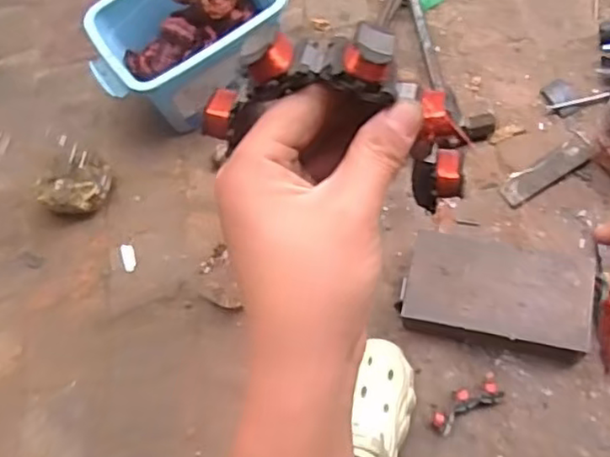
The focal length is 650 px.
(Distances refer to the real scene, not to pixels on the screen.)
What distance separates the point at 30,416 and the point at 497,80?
0.794m

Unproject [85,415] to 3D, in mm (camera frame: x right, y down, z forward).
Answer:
(-288, 245, 896)

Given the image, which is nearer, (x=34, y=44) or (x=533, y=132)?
(x=533, y=132)

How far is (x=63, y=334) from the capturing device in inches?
37.14

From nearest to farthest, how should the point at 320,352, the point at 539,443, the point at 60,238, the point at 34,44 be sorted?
1. the point at 320,352
2. the point at 539,443
3. the point at 60,238
4. the point at 34,44

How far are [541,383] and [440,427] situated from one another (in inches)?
5.37

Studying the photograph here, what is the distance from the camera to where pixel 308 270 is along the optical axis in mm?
241

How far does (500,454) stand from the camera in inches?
30.38

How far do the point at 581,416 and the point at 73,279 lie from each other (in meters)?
0.709

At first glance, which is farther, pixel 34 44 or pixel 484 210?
pixel 34 44

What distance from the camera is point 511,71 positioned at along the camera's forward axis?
3.053ft

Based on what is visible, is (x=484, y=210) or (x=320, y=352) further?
(x=484, y=210)

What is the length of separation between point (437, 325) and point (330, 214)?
0.614 meters

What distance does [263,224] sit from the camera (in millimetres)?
249

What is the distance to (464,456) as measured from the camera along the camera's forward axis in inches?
30.50

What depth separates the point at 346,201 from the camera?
246mm

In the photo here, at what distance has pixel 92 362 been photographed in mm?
922

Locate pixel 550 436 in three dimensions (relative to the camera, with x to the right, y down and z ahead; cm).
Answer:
(29.2, 24.6, 77.1)

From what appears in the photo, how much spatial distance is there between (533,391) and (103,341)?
57.5 centimetres

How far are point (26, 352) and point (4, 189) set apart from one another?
0.257 m

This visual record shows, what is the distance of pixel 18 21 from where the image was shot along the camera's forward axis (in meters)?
1.144

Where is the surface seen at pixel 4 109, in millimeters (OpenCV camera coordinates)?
(-494, -198, 1102)

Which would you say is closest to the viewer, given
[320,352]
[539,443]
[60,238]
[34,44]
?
[320,352]
